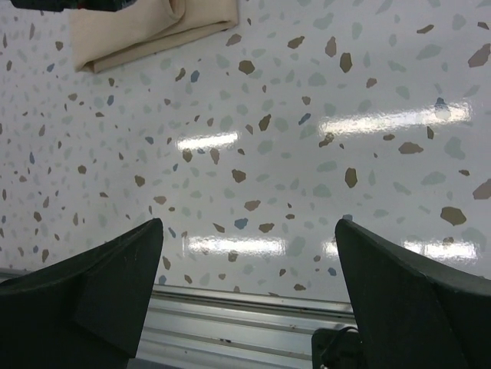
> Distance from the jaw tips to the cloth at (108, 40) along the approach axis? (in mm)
315 mm
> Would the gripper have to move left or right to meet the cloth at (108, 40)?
left
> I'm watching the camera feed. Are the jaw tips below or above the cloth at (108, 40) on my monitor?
below
